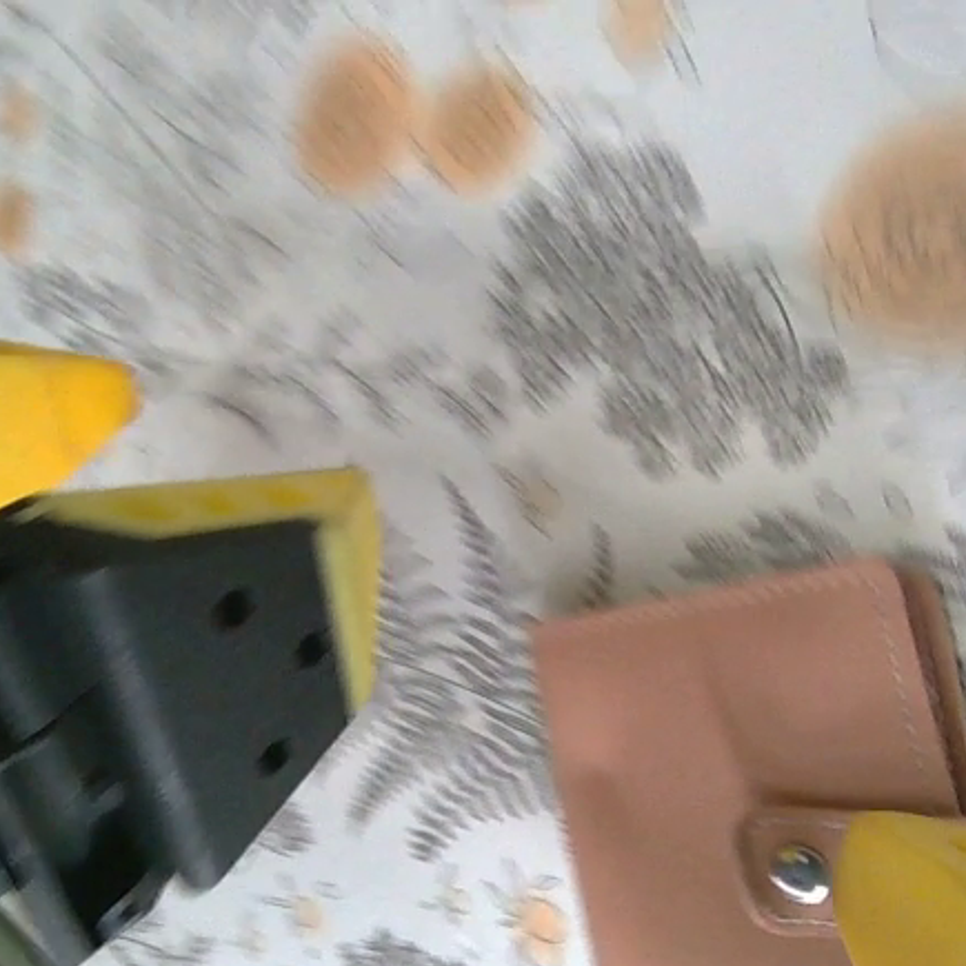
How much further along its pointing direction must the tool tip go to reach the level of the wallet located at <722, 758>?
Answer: 2.3 in
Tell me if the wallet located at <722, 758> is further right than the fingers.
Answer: yes
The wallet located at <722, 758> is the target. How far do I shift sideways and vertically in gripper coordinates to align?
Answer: right 2.4 in and down 1.4 in
